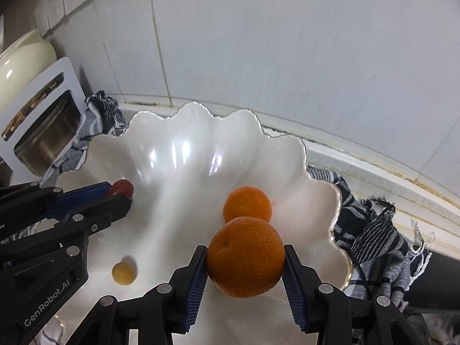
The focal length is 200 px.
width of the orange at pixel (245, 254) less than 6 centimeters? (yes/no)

Yes.

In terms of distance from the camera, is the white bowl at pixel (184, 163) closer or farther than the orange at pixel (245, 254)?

Farther.

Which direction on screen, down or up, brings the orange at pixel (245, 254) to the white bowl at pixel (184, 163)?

Up.

